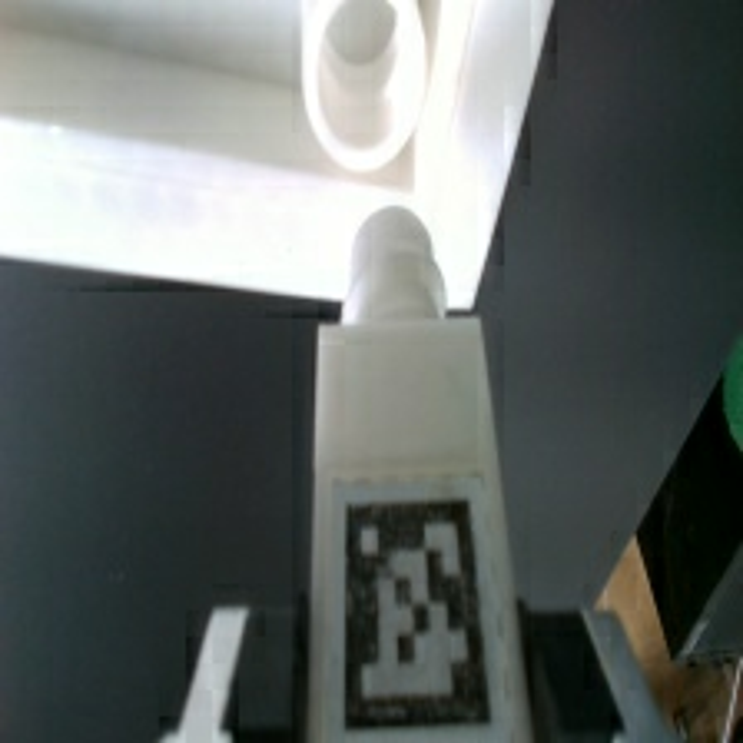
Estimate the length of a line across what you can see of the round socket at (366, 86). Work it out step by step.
Physical size: about 3.2 cm
Edge pixels: (303, 86), (422, 86)
Size in pixels = 422 - 303 = 119 px
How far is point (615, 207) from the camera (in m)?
0.202
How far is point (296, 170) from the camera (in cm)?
14.9
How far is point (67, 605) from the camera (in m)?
0.273
